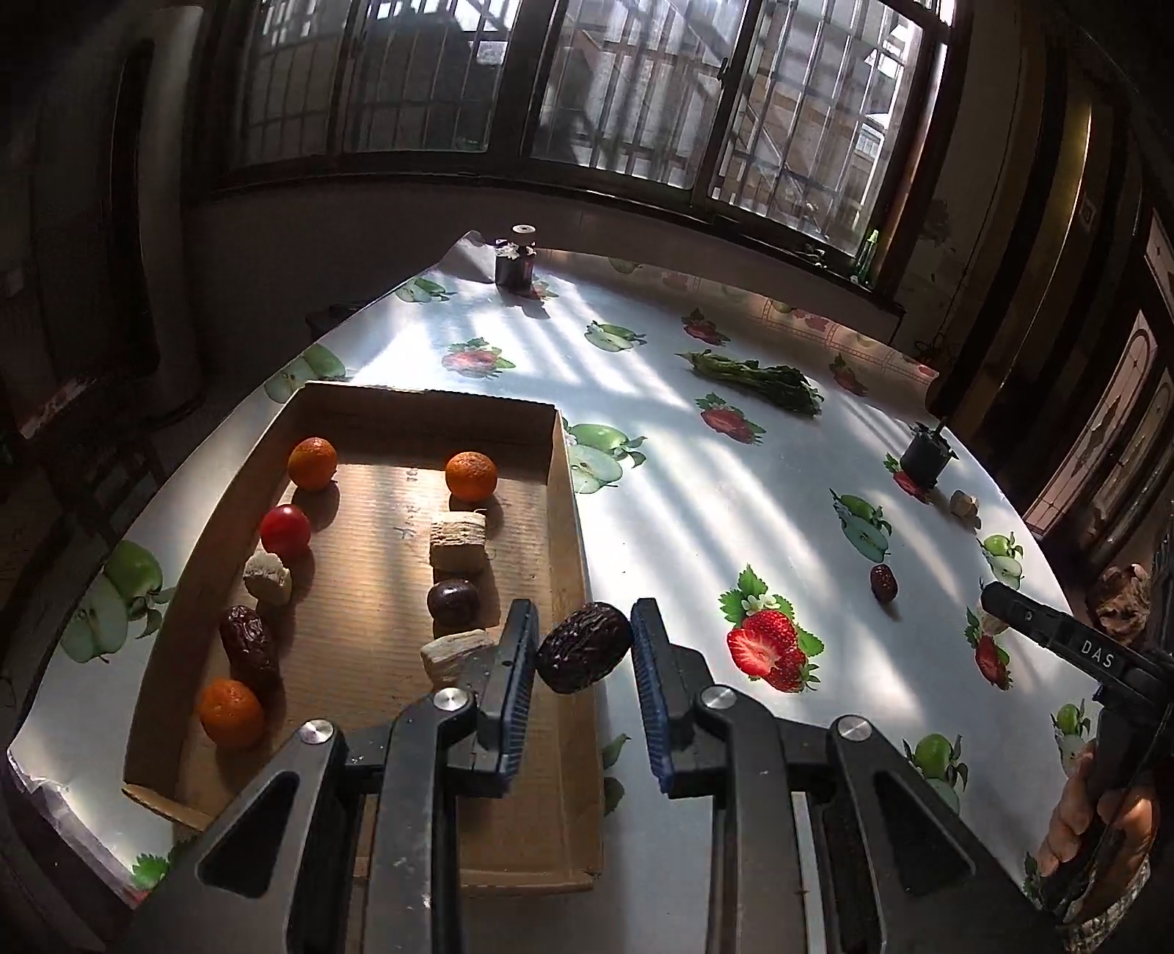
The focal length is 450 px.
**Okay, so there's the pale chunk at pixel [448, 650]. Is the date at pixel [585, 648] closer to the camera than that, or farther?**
closer

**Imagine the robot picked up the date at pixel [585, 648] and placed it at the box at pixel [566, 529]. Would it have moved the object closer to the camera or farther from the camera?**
farther

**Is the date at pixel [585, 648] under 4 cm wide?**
yes

